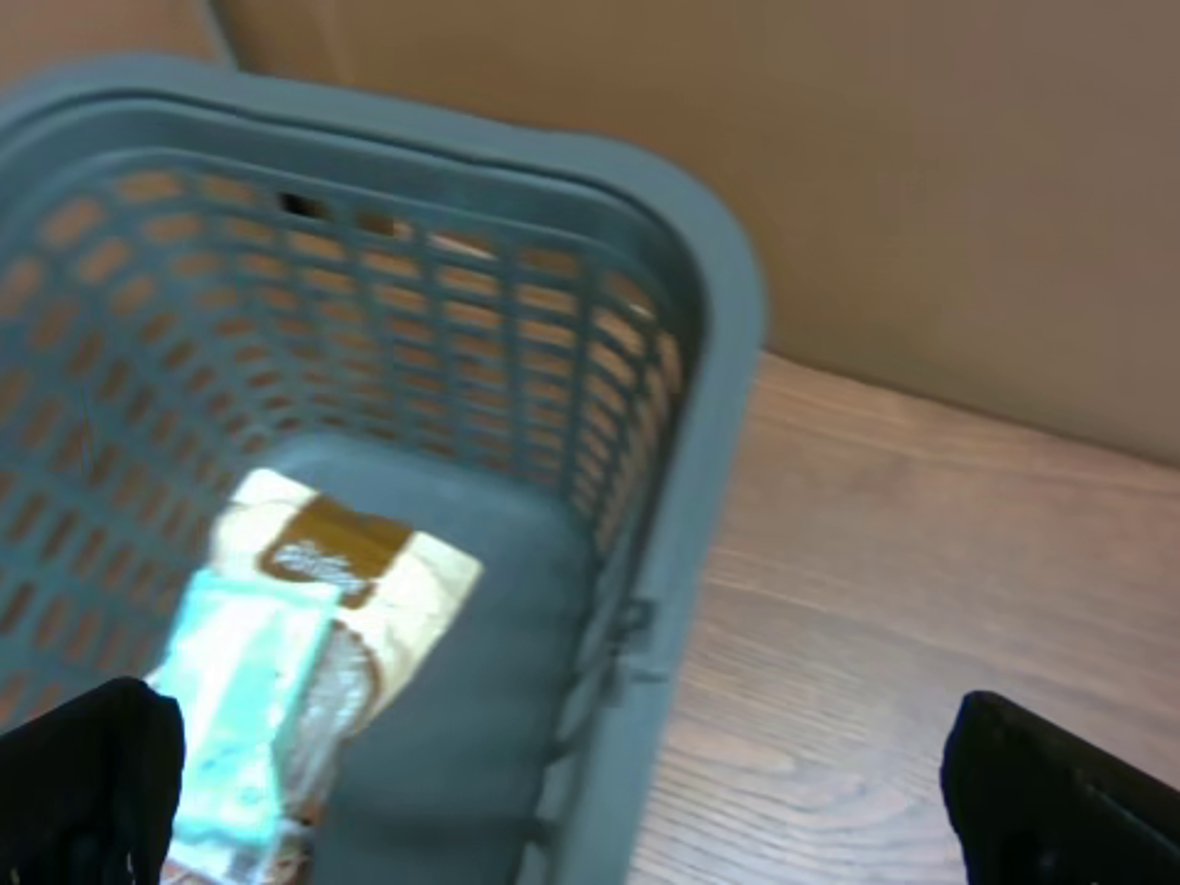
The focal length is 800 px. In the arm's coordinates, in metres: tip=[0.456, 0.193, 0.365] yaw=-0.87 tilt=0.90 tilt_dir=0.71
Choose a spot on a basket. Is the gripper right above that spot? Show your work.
Basket: at (210, 274)
Spot straight below the gripper: (557, 799)
Offset right in the image ≈ -0.165 m
Offset up in the image ≈ 0.222 m
Image right, in the arm's axes = (cos(yaw), sin(yaw)) = (cos(-0.87), sin(-0.87)) = (0.645, -0.764)
Image up, in the arm's axes = (-sin(yaw), cos(yaw)) = (0.764, 0.645)
Move = offset right × image right + offset up × image up = -0.165 × (0.645, -0.764) + 0.222 × (0.764, 0.645) = (0.063, 0.269) m
Target = tip + move = (0.456, 0.193) + (0.063, 0.269) = (0.519, 0.462) m
Length of the move = √(0.063² + 0.269²) = 0.276 m
Lined up (within 0.02 m)? 0.276 ≥ 0.02, so no
